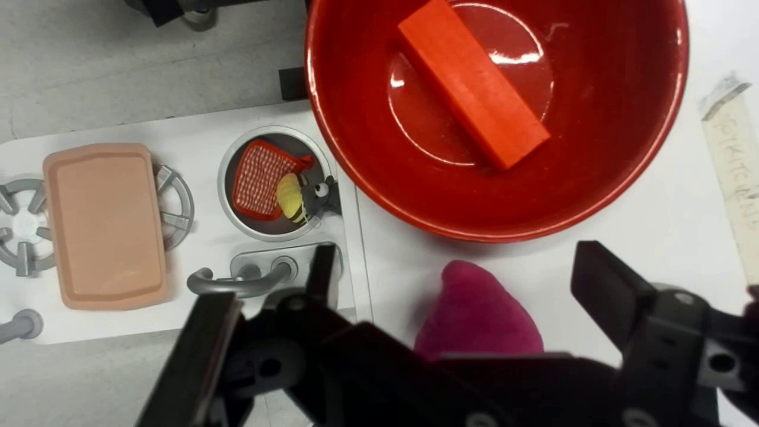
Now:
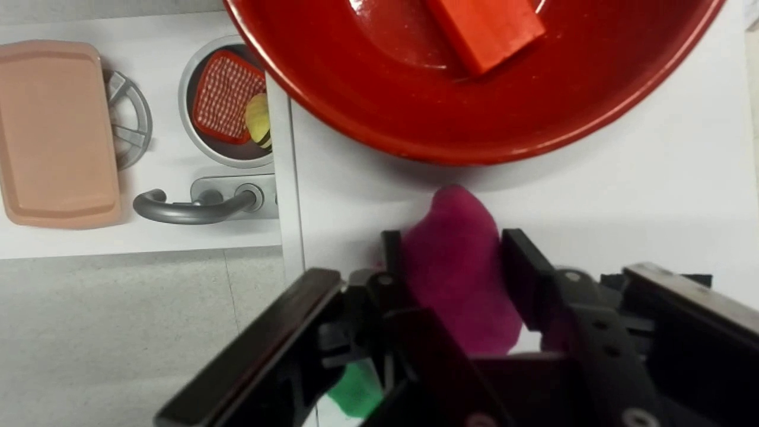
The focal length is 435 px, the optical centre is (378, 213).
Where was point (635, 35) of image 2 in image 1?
[618, 138]
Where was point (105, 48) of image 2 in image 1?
[154, 145]
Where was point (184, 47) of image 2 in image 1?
[222, 139]
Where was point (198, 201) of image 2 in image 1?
[240, 276]
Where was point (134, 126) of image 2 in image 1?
[178, 211]
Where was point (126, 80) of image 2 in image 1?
[172, 172]
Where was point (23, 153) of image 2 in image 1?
[79, 243]
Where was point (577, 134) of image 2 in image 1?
[585, 214]
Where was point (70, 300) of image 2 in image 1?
[99, 382]
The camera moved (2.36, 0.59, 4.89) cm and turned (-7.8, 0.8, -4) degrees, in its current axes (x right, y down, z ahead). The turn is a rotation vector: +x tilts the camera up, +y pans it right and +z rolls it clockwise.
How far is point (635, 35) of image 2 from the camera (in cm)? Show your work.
In image 1: (618, 138)
Lens distortion: small
Without the rotation = (618, 138) rotated by (7.8, -0.8, 4) degrees = (624, 93)
Shift in y = 93 - 35 = 58 px
Pixels from centre = 93 - 213 = -120 px
Depth = (focal length * move down - pixels from centre * move ahead) / shift = (435 * 0.59 - (-120) * 4.89) / 58 = (256.65 - (-586.8)) / 58 = 843.45 / 58 = 14.5 cm
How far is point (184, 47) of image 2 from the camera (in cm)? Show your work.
In image 1: (222, 139)
Lens distortion: small
Without the rotation = (222, 139) rotated by (7.8, -0.8, 4) degrees = (217, 64)
Shift in x = 217 - 184 = 33 px
Pixels from centre = 217 - 378 = -161 px
Depth = (focal length * move right - pixels from centre * move ahead) / shift = (435 * 2.36 - (-161) * 4.89) / 33 = (1026.6 - (-787.29)) / 33 = 1813.89 / 33 = 55.0 cm
